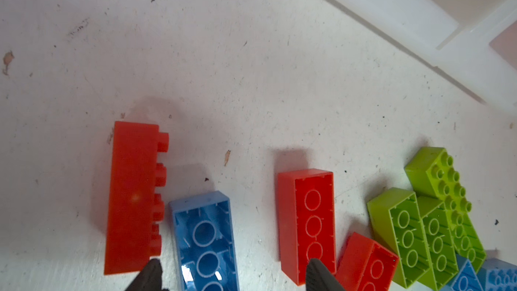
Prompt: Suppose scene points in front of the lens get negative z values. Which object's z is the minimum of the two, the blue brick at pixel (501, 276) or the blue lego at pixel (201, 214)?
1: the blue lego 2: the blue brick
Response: 2

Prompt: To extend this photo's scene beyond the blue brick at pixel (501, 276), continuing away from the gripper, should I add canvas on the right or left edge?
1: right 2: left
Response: 1

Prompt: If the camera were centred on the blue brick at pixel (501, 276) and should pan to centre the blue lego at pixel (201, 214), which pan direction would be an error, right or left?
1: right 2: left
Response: 1

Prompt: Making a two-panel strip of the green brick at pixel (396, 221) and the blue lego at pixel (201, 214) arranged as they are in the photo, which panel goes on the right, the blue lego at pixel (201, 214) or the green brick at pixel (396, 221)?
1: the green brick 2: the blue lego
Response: 1

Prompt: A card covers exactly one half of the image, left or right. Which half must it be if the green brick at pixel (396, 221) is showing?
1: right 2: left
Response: 2

